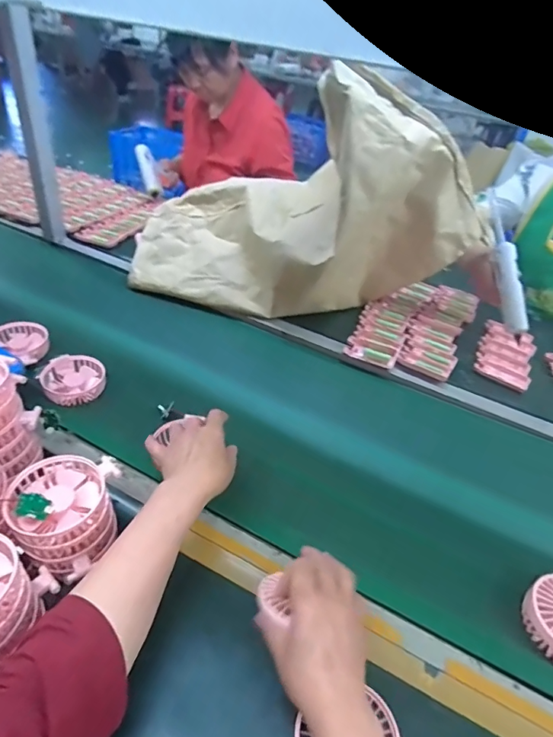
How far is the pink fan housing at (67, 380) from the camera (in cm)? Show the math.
Edges: (37, 378), (106, 378)
Actual span: about 10.8 cm
Apparent span = 106 - 37 = 69 px
Focal length: about 450 px
Distance = focal length * actual span / apparent span = 450 * 10.8 / 69 = 70.4 cm
